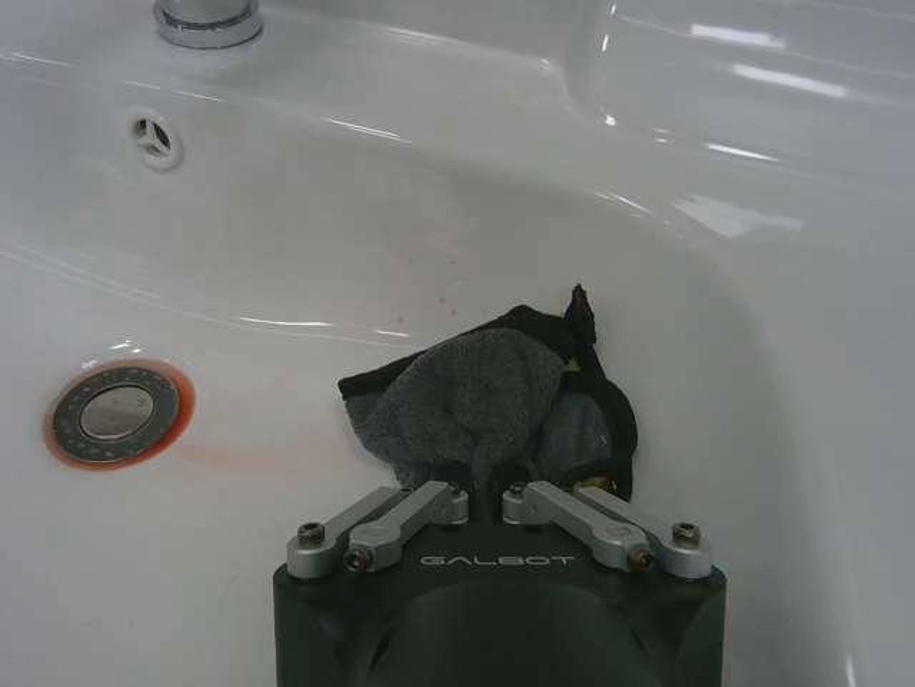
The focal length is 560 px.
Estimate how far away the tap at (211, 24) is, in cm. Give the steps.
Actual size: about 4.4 cm
Opposite edges: (157, 24), (262, 24)
Apparent size = 262 - 157 = 105 px
Depth = focal length * actual size / apparent size = 560 * 4.4 / 105 = 23.5 cm
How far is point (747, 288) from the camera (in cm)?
22.0
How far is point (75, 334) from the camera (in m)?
0.296
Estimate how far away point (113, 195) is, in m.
0.278
